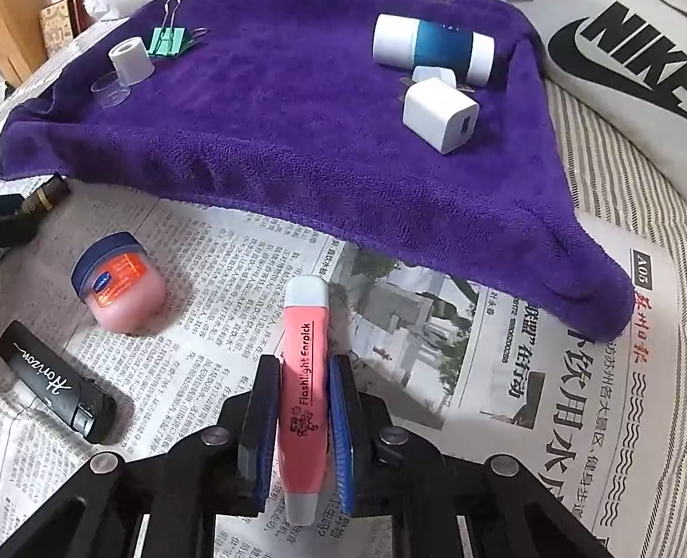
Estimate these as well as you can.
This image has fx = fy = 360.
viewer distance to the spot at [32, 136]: 15.5 centimetres
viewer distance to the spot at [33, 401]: 10.9 centimetres
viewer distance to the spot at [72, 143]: 14.9 centimetres
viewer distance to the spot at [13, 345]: 11.2 centimetres
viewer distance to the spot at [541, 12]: 18.0 centimetres
